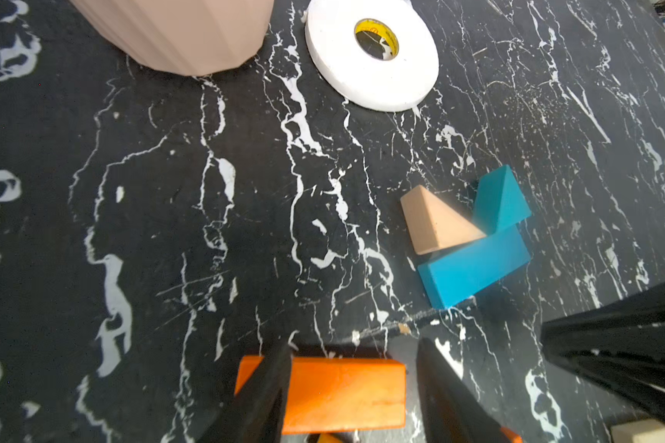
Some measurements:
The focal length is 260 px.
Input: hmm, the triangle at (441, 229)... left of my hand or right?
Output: right
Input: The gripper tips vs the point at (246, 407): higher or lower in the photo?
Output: Higher
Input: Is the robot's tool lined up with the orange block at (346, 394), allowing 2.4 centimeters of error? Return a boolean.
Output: False
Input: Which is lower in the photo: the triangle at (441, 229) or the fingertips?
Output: The fingertips
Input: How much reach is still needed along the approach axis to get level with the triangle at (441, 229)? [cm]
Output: 7.7
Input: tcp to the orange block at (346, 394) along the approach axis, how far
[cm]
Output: 1.3
